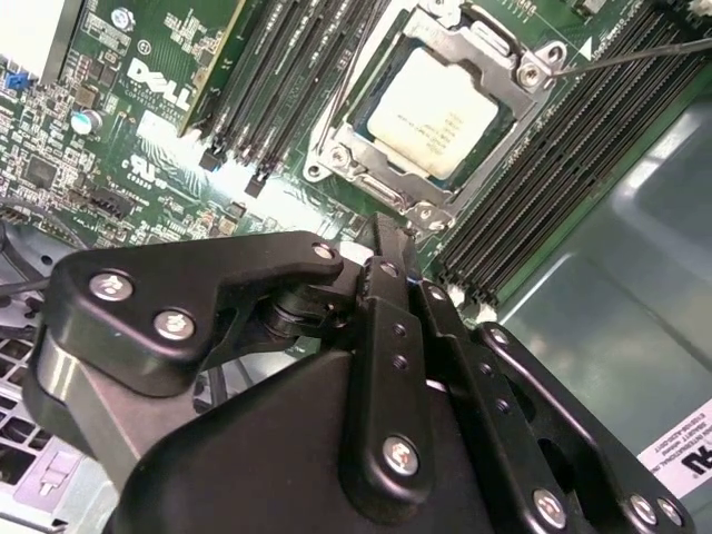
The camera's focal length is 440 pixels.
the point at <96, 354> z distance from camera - 7 centimeters
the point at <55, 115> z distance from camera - 18 centimeters
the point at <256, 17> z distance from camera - 16 centimeters
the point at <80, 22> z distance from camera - 17 centimeters
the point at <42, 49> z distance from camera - 17 centimeters
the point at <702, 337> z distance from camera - 14 centimeters
